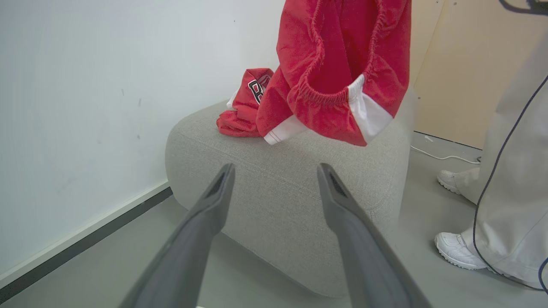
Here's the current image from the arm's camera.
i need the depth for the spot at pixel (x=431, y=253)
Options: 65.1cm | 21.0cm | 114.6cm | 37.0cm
65.1cm
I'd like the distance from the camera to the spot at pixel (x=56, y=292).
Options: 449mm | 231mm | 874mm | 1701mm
449mm
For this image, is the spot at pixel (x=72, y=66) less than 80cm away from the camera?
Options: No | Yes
Yes
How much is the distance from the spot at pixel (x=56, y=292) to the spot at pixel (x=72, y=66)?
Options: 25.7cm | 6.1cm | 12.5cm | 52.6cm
52.6cm
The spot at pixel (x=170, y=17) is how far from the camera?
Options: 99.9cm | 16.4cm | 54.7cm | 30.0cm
54.7cm
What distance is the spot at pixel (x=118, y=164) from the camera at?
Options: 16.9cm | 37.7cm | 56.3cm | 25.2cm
56.3cm
